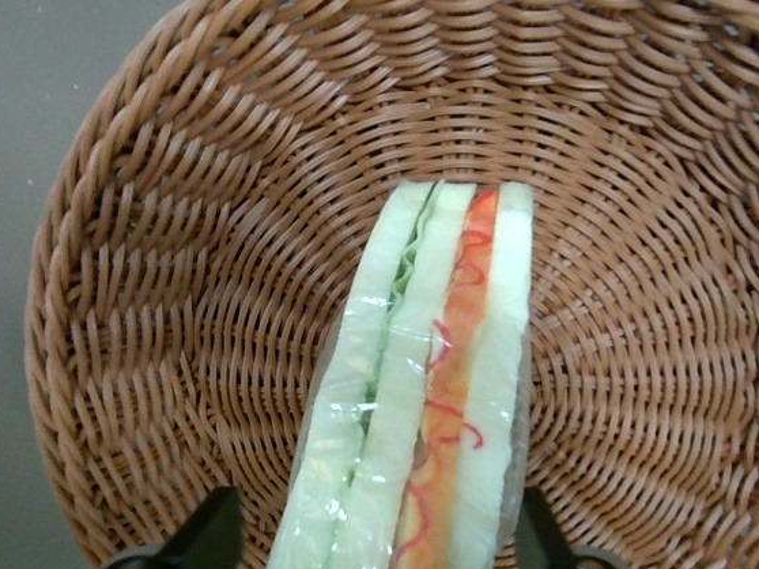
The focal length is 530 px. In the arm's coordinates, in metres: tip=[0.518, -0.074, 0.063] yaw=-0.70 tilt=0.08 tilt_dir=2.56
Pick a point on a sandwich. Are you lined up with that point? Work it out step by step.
Sandwich: pixel (431, 395)
Going straight down, the gripper lands at: (382, 502)
Error right in the image ≈ 0.018 m
Error up in the image ≈ 0.042 m
Image right, in the arm's axes = (cos(yaw), sin(yaw)) = (cos(-0.70), sin(-0.70)) = (0.765, -0.644)
Image up, in the arm's axes = (-sin(yaw), cos(yaw)) = (0.644, 0.765)
Move = error right × image right + error up × image up = 0.018 × (0.765, -0.644) + 0.042 × (0.644, 0.765) = (0.041, 0.021) m
Target = tip + move = (0.518, -0.074) + (0.041, 0.021) = (0.559, -0.053) m
Length of the move = √(0.041² + 0.021²) = 0.046 m
Lined up (within 0.02 m)? 0.046 ≥ 0.02, so no
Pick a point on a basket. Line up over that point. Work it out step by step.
Basket: pixel (161, 272)
Going straight down, the gripper lands at: (382, 502)
Error right in the image ≈ -0.085 m
Error up in the image ≈ 0.070 m
Image right, in the arm's axes = (cos(yaw), sin(yaw)) = (cos(-0.70), sin(-0.70)) = (0.765, -0.644)
Image up, in the arm's axes = (-sin(yaw), cos(yaw)) = (0.644, 0.765)
Move = error right × image right + error up × image up = -0.085 × (0.765, -0.644) + 0.070 × (0.644, 0.765) = (-0.020, 0.108) m
Target = tip + move = (0.518, -0.074) + (-0.020, 0.108) = (0.498, 0.034) m
Length of the move = √((-0.020)² + 0.108²) = 0.110 m
Lined up already (within 0.02 m)? 0.110 ≥ 0.02, so no
